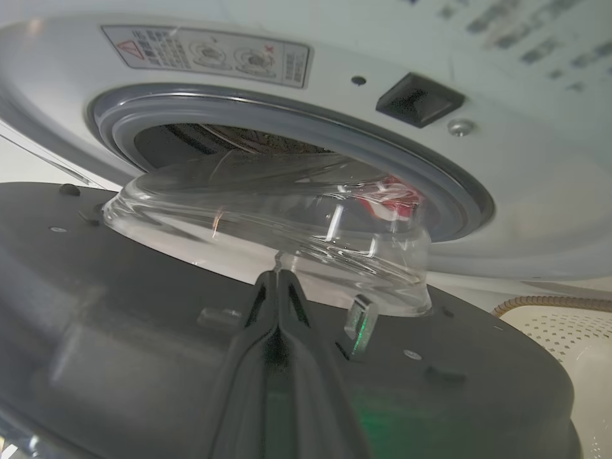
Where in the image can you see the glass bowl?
[274,216]

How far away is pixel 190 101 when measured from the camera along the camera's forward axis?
13.5 centimetres

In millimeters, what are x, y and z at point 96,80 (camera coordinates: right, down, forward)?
(-93, -67, 132)

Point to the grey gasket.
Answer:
(453, 192)

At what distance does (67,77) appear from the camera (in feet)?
0.434

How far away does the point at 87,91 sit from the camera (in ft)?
0.474

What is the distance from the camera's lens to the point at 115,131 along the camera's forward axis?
18.8 cm

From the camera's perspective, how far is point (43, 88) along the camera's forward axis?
0.484 ft

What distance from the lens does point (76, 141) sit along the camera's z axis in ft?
0.762

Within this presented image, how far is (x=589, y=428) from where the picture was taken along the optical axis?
36.2cm

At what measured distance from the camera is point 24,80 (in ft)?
0.465
